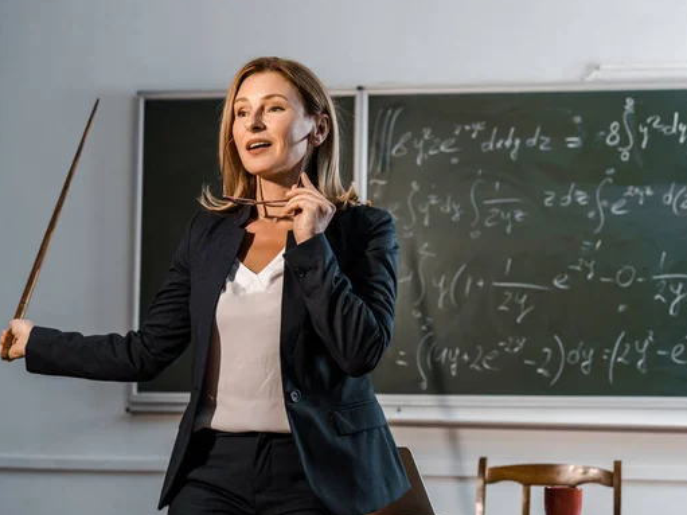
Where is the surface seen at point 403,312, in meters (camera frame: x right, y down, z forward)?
(0.20, 0.19, 2.83)

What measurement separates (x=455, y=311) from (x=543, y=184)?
0.52 m

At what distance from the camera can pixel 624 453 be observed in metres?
2.74

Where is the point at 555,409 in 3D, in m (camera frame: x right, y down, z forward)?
(0.70, 0.50, 2.76)

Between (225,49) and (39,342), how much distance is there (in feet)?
5.97

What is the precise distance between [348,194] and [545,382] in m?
1.56

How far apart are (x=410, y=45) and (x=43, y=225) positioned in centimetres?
143

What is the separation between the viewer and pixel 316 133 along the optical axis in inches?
57.7

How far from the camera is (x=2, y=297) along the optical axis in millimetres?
2969

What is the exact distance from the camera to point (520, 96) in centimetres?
284

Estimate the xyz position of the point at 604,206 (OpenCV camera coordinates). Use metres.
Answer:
(0.87, -0.17, 2.80)

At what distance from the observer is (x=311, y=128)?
1.44 meters

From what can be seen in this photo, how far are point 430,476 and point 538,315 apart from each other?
64cm

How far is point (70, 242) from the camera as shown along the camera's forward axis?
2.94m

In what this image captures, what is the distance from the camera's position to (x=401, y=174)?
2856 mm

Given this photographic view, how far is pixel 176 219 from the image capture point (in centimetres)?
292

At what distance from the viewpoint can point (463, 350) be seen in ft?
9.21

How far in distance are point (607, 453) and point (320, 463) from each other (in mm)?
1835
